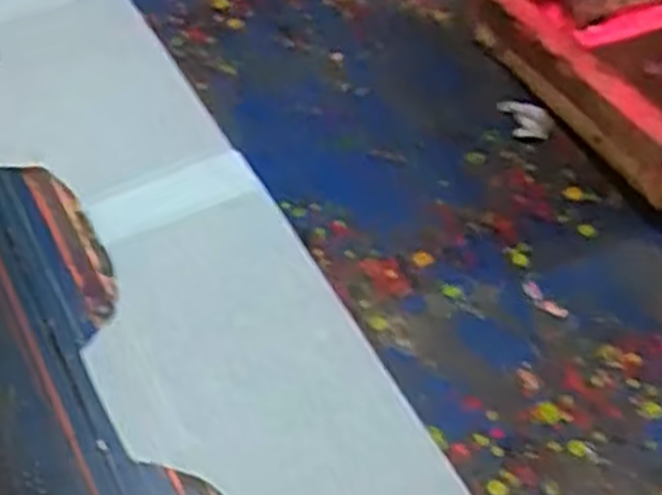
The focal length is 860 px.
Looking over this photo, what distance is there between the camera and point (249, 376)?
1.784ft

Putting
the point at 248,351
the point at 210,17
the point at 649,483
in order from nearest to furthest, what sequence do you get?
the point at 649,483, the point at 248,351, the point at 210,17

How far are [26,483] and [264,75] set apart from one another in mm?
402

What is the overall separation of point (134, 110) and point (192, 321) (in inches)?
8.54

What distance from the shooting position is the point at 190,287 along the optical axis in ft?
1.926

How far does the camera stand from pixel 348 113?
2.319 feet

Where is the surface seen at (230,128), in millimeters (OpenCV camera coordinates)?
(-83, -93, 703)

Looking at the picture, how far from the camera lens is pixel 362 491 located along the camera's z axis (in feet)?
1.607

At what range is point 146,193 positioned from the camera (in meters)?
0.647

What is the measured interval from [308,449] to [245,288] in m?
0.131

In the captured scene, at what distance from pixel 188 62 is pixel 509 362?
38.8 centimetres

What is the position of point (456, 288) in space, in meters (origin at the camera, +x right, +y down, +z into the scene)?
(0.083, 0.030, 0.584)

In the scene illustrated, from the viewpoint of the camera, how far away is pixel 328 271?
610 millimetres

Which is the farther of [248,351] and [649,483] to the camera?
[248,351]

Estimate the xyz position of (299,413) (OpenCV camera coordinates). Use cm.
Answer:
(-2.0, 10.4, 52.8)

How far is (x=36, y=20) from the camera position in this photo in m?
0.785

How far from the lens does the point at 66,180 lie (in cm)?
65.0

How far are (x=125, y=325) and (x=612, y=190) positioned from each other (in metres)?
0.362

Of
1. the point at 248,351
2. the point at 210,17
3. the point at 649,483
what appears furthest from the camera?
the point at 210,17

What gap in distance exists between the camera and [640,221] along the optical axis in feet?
2.068

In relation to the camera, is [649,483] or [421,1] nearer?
[649,483]

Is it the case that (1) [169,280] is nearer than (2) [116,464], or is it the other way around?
(2) [116,464]

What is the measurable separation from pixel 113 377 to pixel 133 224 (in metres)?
0.130
